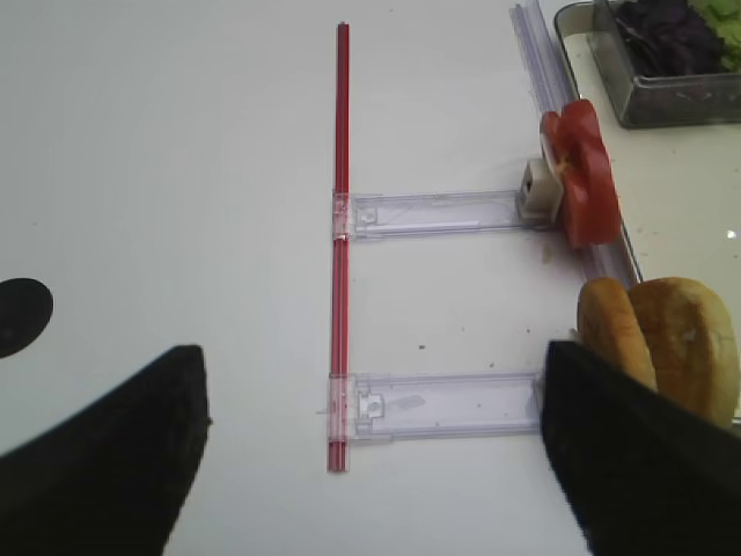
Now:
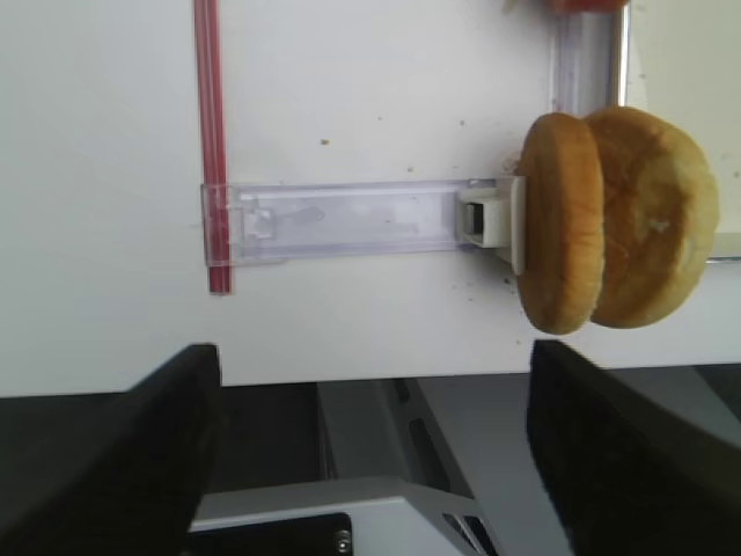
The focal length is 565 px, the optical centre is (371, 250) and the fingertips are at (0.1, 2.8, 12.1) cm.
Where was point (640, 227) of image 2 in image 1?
[679, 346]
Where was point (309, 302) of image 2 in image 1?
[413, 480]
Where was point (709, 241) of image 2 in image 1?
[729, 330]
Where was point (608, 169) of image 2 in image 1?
[642, 321]
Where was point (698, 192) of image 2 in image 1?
[704, 299]
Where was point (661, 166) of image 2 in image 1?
[675, 296]
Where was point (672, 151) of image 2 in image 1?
[677, 283]
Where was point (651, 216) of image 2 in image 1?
[682, 332]
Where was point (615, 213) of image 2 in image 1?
[660, 350]
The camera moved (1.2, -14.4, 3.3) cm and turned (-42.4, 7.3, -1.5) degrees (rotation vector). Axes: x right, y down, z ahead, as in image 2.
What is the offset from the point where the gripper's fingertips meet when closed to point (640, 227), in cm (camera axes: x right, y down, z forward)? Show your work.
Same point in image 1: (679, 346)
Lens distortion: small
With the camera's turn undone = (679, 346) rotated by (42.4, -7.3, 1.5) degrees = (632, -96)
Parallax in y = -96 - 227 = -323 px
Pixels from centre = -96 - 250 = -346 px
Depth = (focal length · move down - pixels from centre · move ahead) / parallax = (565 · (-14.4) - (-346) · 3.3) / (-323) = (-8136 - (-1141.8)) / (-323) = -6994.2 / (-323) = 21.7 cm
Right of the camera = (x - centre x) · depth / focal length = (640 - 371) · 21.7 / 565 = 10.3 cm
Down from the camera = (y - centre y) · depth / focal length = (227 - 250) · 21.7 / 565 = -0.9 cm
Offset = (right, down, depth) - fingertips = (10.3, -0.9, 21.7) - (0.1, 2.8, 12.1) = (10.2, -3.7, 9.6) cm
Would closing now pinch that exact spot? no
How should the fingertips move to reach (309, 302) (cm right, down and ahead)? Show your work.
Same point in image 1: (413, 480)
Lens distortion: small
With the camera's turn undone = (413, 480) rotated by (42.4, -7.3, 1.5) degrees = (337, 41)
Parallax in y = 41 - 302 = -261 px
Pixels from centre = 41 - 250 = -209 px
Depth = (focal length · move down - pixels from centre · move ahead) / parallax = (565 · (-14.4) - (-209) · 3.3) / (-261) = (-8136 - (-689.7)) / (-261) = -7446.3 / (-261) = 28.5 cm
Right of the camera = (x - centre x) · depth / focal length = (309 - 371) · 28.5 / 565 = -3.1 cm
Down from the camera = (y - centre y) · depth / focal length = (302 - 250) · 28.5 / 565 = 2.6 cm
Offset = (right, down, depth) - fingertips = (-3.1, 2.6, 28.5) - (0.1, 2.8, 12.1) = (-3.2, -0.2, 16.4) cm
Would closing now pinch that exact spot? no
